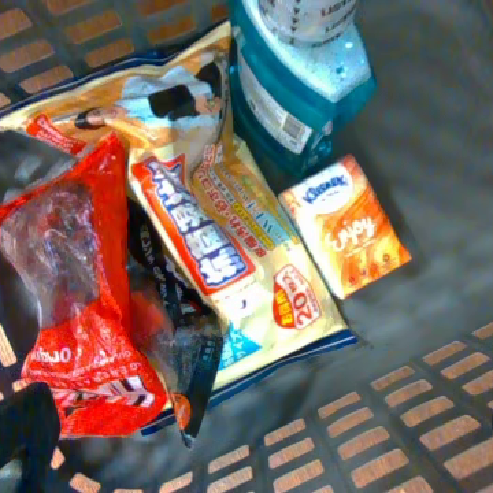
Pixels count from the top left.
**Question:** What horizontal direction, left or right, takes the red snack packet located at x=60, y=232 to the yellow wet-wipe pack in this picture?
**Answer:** right

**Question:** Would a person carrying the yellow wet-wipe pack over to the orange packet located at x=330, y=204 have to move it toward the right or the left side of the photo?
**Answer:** right

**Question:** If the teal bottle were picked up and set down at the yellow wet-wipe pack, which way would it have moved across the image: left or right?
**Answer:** left

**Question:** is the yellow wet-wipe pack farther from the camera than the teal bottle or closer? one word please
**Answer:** farther

